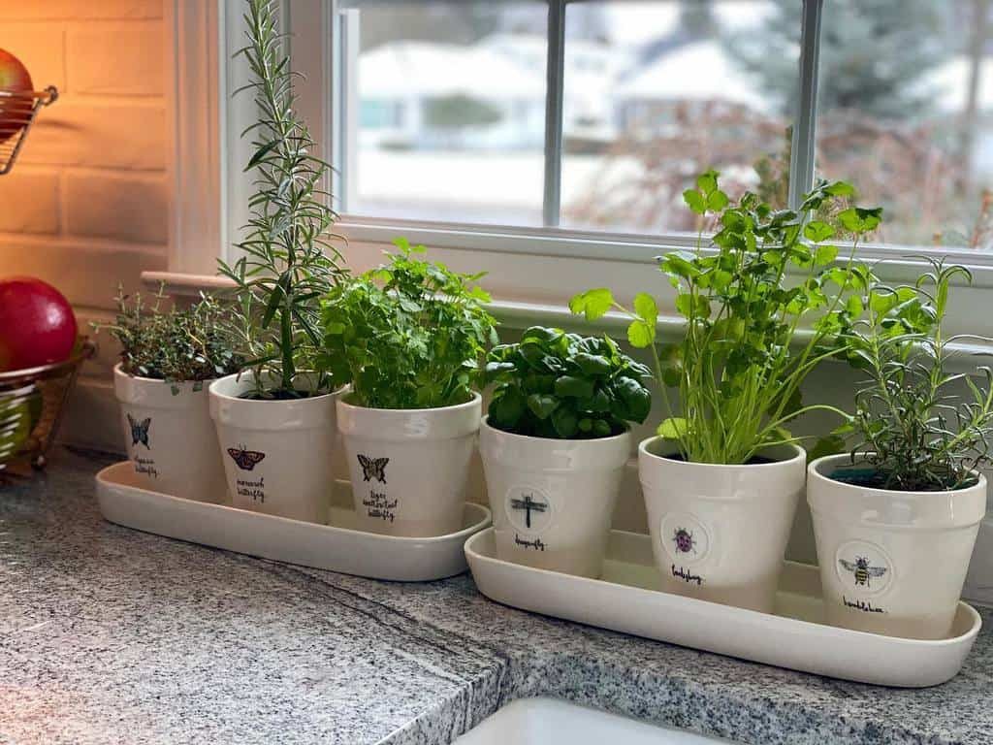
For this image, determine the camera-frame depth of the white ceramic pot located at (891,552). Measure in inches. Its depth is about 41 inches.
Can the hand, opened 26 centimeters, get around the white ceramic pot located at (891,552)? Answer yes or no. Yes.
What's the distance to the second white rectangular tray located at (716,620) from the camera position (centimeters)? It's roughly 108 centimeters from the lens.
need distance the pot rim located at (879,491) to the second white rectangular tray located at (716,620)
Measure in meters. approx 0.13 meters
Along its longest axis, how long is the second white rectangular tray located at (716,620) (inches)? Probably 12 inches.
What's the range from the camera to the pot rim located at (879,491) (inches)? Maybe 41 inches.
